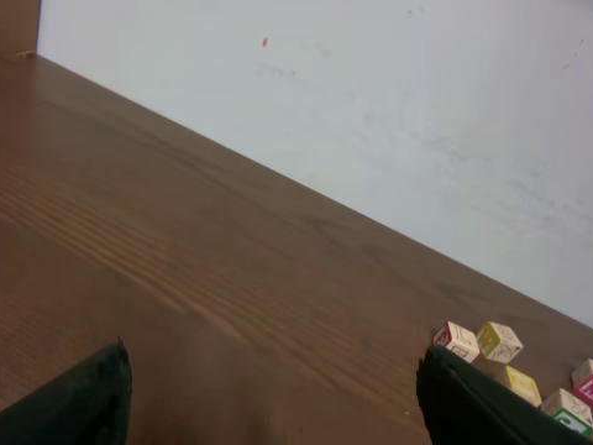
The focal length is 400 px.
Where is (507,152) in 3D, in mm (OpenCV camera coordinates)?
(283, -94, 552)

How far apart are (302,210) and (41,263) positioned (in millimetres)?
331

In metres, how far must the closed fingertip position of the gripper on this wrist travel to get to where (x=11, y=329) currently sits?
0.240

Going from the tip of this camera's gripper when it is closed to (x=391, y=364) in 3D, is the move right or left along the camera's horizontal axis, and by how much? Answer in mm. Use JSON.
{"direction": "right", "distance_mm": 92}

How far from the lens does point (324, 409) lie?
29.9cm

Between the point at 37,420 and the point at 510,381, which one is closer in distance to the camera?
the point at 37,420

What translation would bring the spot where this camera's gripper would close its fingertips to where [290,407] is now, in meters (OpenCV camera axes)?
(0.002, 0.100, 0.195)

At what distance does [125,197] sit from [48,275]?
0.456ft

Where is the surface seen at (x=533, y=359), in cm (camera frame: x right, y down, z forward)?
(27.6, 16.0, 48.0)

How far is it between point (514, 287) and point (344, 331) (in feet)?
1.252

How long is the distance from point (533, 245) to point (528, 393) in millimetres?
291

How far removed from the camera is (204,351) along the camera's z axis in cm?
29.8

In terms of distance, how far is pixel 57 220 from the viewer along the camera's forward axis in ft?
1.143

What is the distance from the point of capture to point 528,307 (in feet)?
1.954

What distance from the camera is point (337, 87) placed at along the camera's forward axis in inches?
22.06

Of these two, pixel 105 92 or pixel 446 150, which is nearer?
pixel 446 150

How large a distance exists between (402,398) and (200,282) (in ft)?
0.656

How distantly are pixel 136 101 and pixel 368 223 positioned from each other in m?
0.416

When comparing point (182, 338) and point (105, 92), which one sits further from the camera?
point (105, 92)

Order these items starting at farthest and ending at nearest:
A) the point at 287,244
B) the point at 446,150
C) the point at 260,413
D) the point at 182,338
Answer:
the point at 446,150, the point at 287,244, the point at 182,338, the point at 260,413

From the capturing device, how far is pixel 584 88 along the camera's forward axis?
50.5 cm

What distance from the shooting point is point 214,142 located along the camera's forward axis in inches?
24.80

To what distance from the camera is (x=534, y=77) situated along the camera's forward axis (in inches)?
20.09

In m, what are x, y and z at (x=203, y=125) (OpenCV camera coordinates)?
(-0.148, -0.153, 0.625)

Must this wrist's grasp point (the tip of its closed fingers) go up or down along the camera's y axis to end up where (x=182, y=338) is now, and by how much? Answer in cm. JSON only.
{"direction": "down", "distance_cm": 5.4}

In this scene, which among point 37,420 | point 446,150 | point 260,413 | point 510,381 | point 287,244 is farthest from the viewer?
point 446,150

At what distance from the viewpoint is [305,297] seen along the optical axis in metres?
0.402
